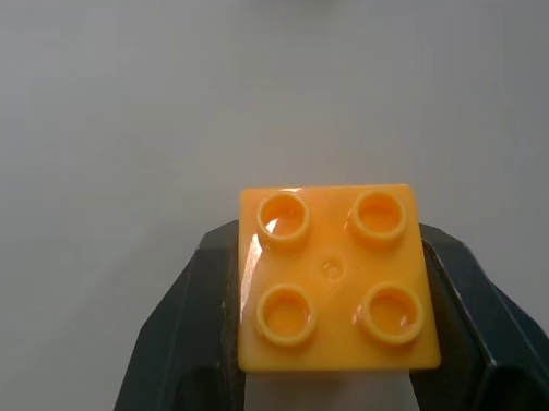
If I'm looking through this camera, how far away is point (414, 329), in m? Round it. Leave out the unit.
0.07
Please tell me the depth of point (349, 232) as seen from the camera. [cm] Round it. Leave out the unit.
8
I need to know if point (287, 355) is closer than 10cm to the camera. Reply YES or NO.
YES
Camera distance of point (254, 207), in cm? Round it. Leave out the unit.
8
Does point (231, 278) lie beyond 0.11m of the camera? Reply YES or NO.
NO
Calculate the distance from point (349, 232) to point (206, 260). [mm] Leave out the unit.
26
